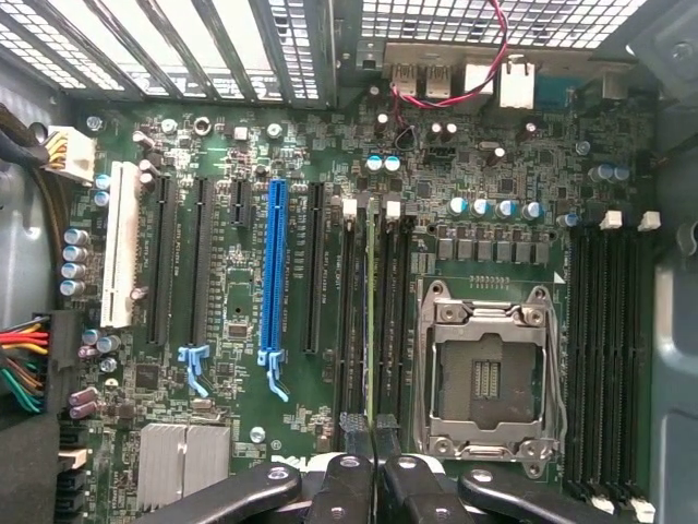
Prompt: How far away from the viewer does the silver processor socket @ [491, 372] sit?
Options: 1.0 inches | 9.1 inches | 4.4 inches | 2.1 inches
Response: 9.1 inches

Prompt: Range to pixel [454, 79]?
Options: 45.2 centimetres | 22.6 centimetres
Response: 22.6 centimetres

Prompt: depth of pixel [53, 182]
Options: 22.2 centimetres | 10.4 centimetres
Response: 22.2 centimetres

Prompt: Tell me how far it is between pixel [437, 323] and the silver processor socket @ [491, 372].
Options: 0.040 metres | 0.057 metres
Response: 0.040 metres

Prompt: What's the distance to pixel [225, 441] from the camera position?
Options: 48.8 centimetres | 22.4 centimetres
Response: 22.4 centimetres

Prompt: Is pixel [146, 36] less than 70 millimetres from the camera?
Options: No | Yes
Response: No

